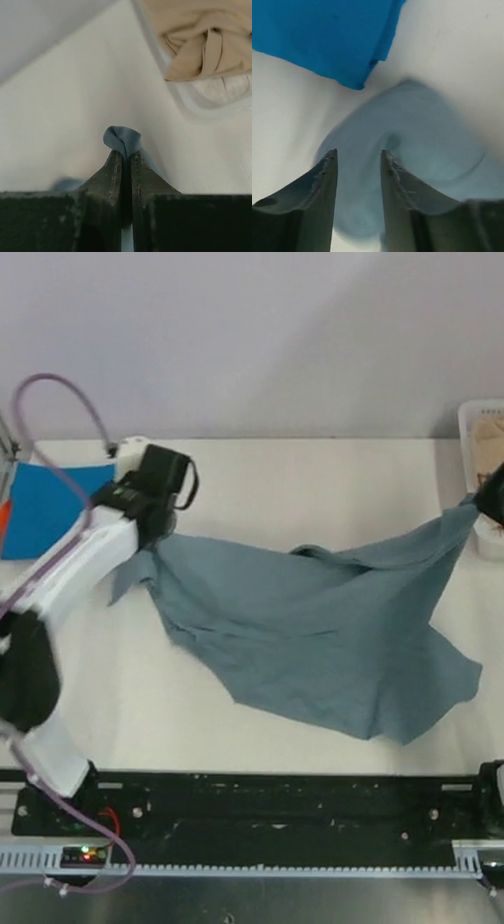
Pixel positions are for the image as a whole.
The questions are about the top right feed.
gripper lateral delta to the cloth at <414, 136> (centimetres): right: 6.4
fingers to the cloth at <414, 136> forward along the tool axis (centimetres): 9.2
